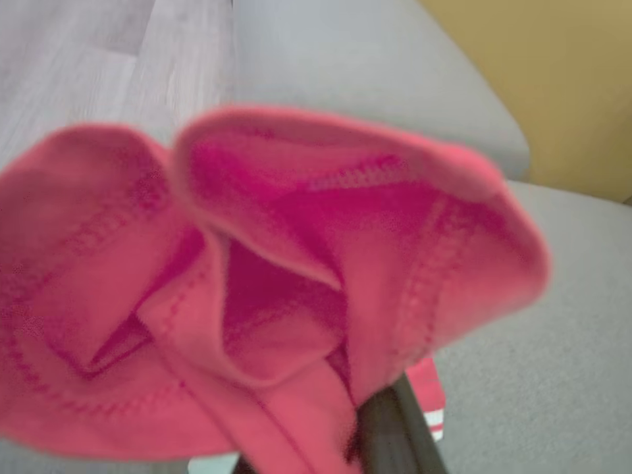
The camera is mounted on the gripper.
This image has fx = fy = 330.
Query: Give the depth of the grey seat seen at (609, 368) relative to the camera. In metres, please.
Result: That's 0.338 metres.
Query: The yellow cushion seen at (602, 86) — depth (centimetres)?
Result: 55.9 centimetres, roughly.
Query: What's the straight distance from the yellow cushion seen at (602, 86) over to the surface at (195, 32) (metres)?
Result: It's about 1.274 metres.
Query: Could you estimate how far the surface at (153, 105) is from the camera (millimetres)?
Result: 913 millimetres from the camera.
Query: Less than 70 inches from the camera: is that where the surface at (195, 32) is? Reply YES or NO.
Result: YES
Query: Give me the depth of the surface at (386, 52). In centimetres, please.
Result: It's about 72.2 centimetres away.
